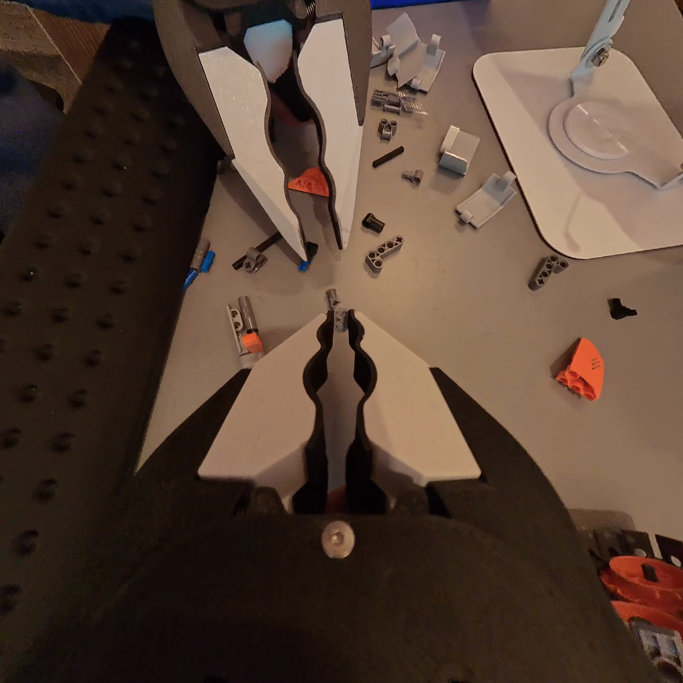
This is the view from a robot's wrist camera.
Work out which of the spot at x=131, y=141 and the spot at x=69, y=345 is closer to the camera.
Answer: Comparing how far the spot at x=131, y=141 and the spot at x=69, y=345 are from the camera, the nearer is the spot at x=69, y=345.
Depth reading at the orange wedge near x=308, y=183? [centimeters]
Answer: The camera sees the orange wedge near x=308, y=183 at a depth of 22.1 centimetres.
what is distance of the spot at x=504, y=143 to the camera
[centimeters]
Answer: From where the picture was taken, the spot at x=504, y=143 is about 24.5 centimetres away.
How far is it from the orange wedge near x=308, y=183 over to the spot at x=670, y=451? [centimeters]
Answer: The distance separating the orange wedge near x=308, y=183 and the spot at x=670, y=451 is roughly 30.7 centimetres.
Ranking the spot at x=670, y=451 and the spot at x=123, y=32 by distance from the camera, which comes out farther?
Answer: Of the spot at x=670, y=451 and the spot at x=123, y=32, the more distant from the viewpoint is the spot at x=123, y=32.
